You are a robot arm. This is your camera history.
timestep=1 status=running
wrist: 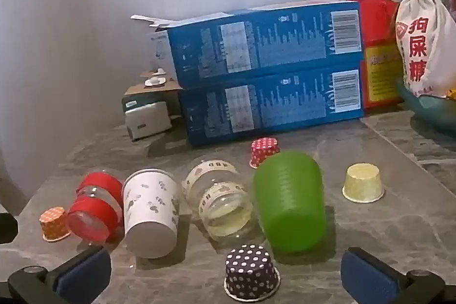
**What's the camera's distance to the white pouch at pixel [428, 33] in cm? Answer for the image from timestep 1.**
44.1 cm

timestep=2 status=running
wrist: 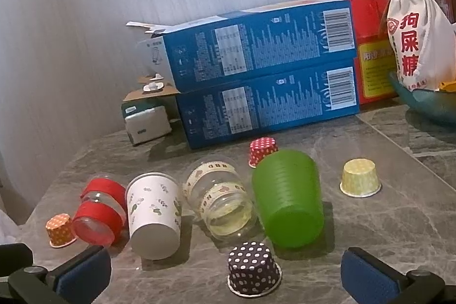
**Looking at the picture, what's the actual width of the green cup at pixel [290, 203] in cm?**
6.5 cm

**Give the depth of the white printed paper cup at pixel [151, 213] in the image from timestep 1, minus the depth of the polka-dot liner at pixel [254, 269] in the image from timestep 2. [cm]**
5.4 cm

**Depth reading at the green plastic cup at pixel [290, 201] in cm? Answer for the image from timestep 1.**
32.0 cm

